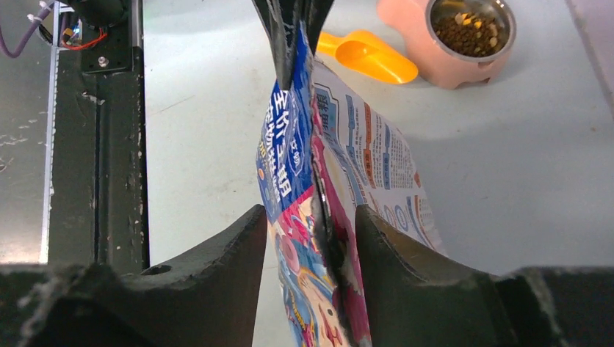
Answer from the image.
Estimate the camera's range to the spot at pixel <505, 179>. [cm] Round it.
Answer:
around 45cm
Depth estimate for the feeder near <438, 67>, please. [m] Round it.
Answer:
around 0.46m
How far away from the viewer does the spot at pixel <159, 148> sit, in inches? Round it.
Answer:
around 18in
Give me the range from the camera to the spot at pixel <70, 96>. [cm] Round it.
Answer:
around 46cm
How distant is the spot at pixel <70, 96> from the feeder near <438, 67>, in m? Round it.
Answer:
around 0.54m
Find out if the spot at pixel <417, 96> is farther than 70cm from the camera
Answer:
no
